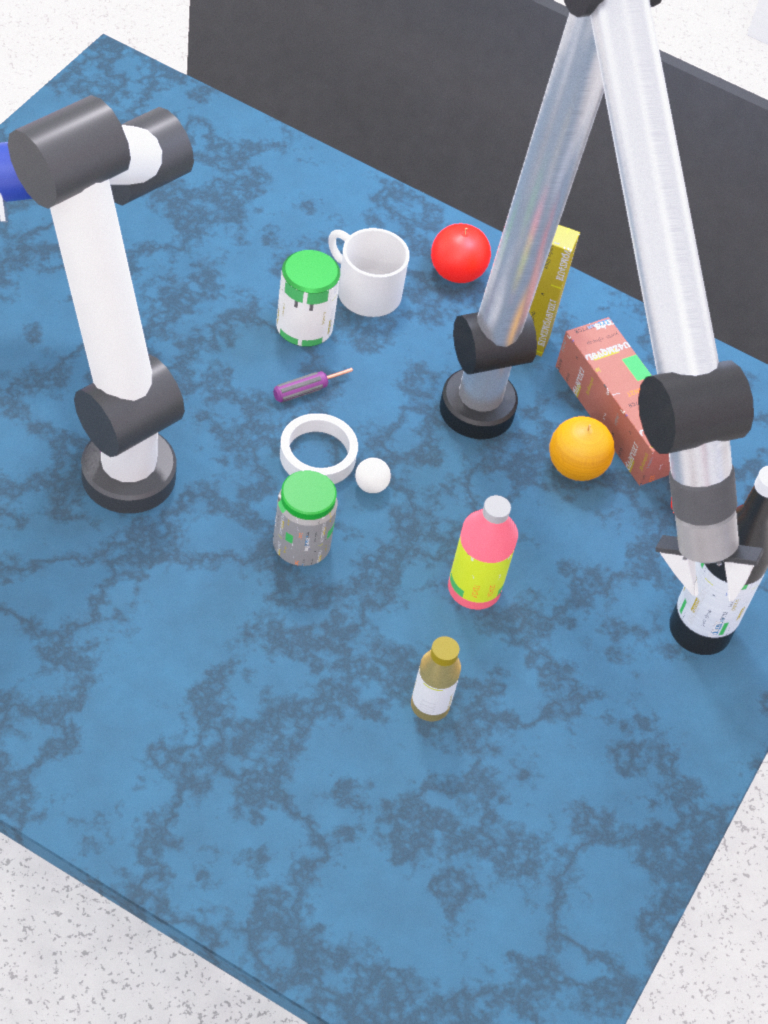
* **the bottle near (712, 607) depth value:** 2.09 metres
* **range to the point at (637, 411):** 2.28 metres
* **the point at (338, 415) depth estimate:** 2.31 metres
